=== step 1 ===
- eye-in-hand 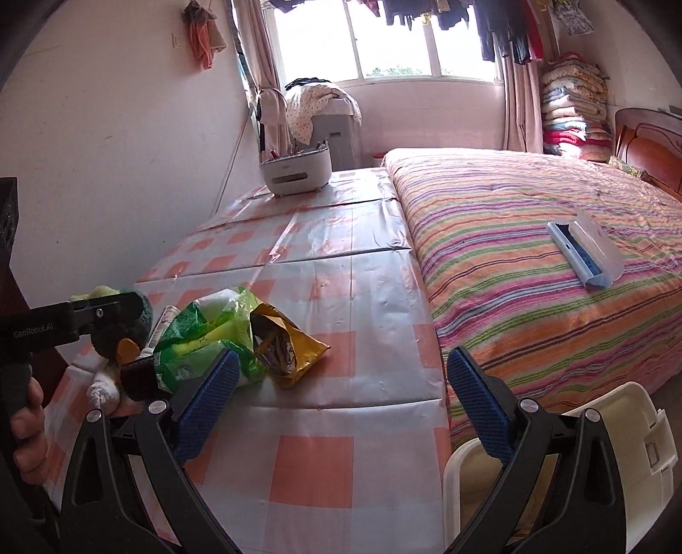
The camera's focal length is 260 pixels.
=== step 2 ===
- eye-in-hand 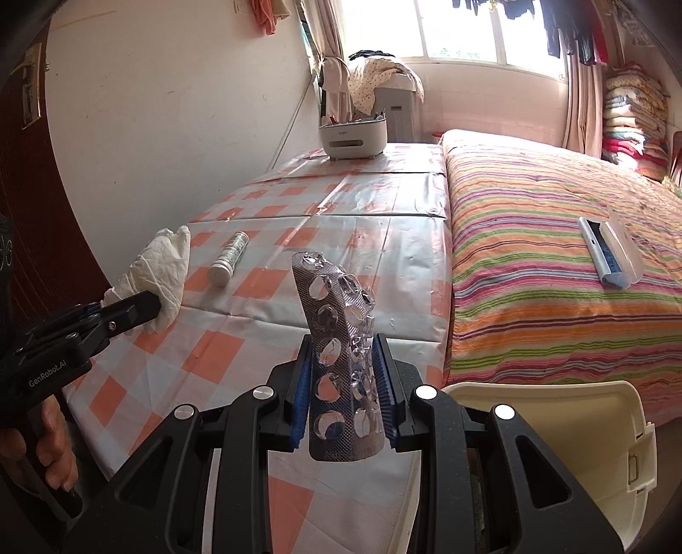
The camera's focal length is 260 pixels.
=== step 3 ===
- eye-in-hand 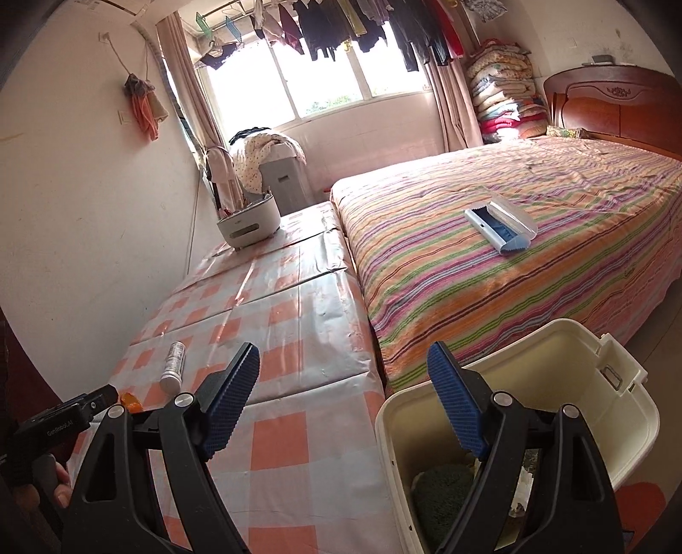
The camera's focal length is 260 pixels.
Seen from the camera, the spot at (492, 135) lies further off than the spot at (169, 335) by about 151.4 centimeters.
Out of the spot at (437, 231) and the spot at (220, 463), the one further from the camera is the spot at (437, 231).
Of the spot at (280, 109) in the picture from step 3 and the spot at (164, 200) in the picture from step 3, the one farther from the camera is the spot at (280, 109) in the picture from step 3.
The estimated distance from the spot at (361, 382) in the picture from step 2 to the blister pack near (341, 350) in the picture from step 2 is 1.5 centimeters.
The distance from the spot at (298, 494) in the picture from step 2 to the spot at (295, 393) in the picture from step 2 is 11.1 centimeters.
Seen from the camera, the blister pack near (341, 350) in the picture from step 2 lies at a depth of 9.9 centimeters.
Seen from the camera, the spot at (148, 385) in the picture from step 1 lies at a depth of 18.5 centimeters.
